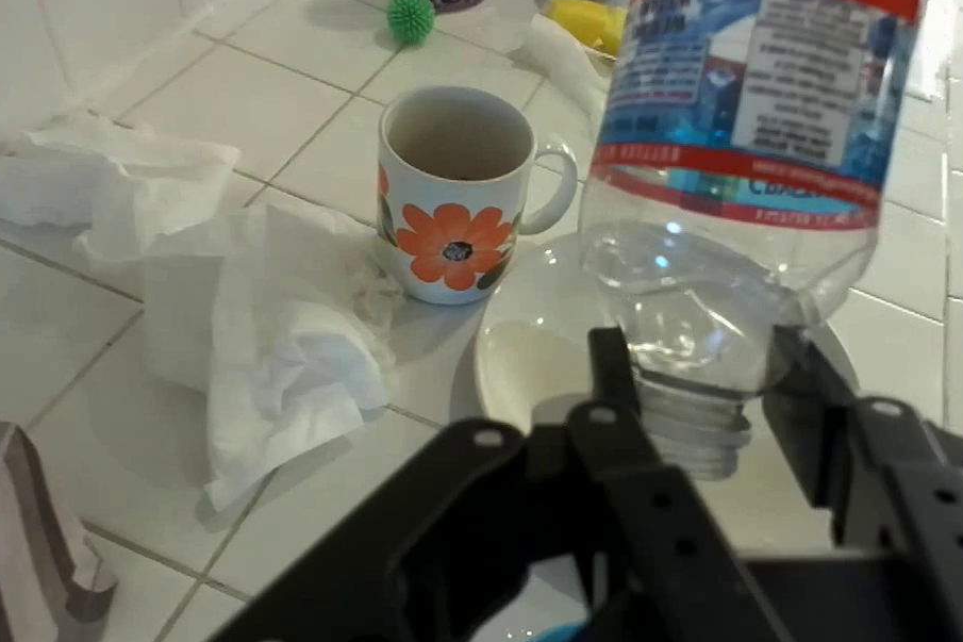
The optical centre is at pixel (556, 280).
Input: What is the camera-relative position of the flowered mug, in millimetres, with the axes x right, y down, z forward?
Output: -55, -76, 440
